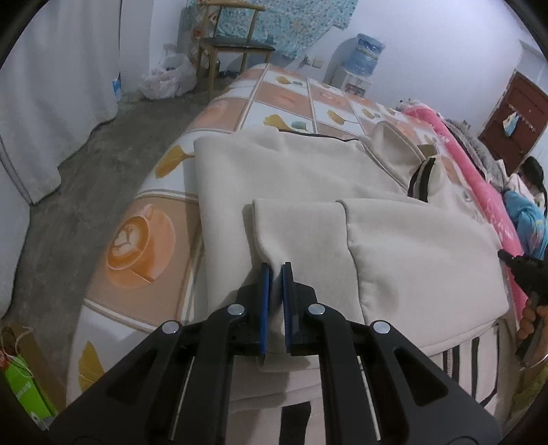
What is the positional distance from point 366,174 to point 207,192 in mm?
172

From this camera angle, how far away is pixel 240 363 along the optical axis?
3.51 inches

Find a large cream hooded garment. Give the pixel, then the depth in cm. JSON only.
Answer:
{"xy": [308, 178], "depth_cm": 17.3}

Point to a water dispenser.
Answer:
[366, 55]

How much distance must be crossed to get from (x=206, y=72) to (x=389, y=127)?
4.975 ft

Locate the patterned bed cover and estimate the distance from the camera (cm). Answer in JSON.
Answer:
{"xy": [144, 240], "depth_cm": 12.3}

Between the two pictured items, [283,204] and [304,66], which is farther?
[304,66]

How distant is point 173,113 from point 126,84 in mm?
582

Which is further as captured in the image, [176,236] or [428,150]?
[428,150]

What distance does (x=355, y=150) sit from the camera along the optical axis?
230 mm

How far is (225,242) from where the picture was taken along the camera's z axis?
12.0cm

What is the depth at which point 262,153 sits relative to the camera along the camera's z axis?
0.544 feet

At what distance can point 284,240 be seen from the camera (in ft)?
0.424

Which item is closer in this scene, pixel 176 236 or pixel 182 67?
pixel 176 236

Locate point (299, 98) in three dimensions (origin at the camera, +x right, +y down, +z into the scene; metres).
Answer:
(0.041, -0.207, 0.320)

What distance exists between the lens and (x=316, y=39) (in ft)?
4.163

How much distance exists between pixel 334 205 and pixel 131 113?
1.365 meters

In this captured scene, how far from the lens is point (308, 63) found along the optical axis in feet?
4.836

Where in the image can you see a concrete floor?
[69, 192]

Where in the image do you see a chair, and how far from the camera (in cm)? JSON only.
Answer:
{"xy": [233, 48], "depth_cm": 87.7}

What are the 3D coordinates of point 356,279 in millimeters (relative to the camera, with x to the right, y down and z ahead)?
(52, 39, 124)

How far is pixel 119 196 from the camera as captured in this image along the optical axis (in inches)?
25.63
